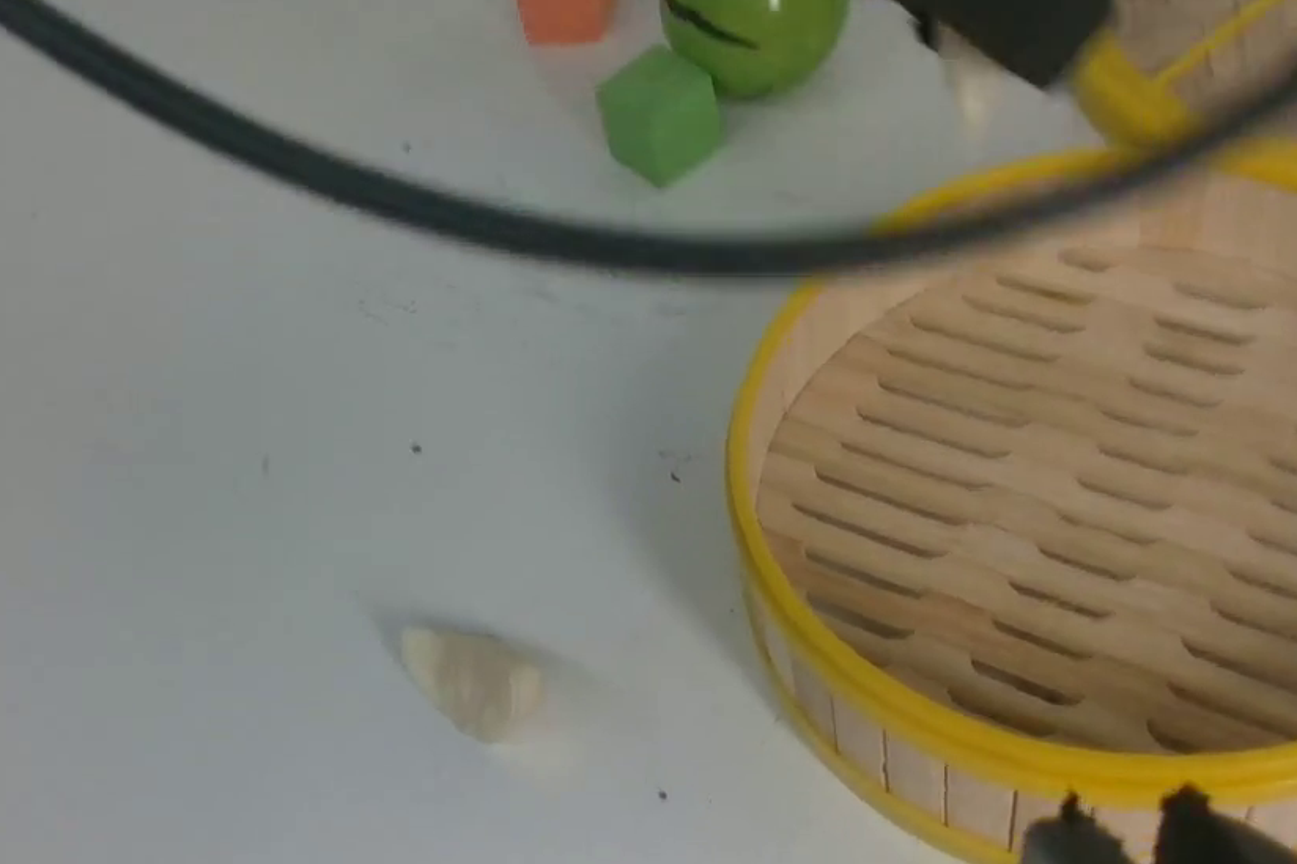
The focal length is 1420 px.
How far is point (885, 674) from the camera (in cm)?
36.9
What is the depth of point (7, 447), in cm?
59.5
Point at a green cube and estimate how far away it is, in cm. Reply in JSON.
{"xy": [657, 98], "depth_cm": 56.6}
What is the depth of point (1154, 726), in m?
0.384
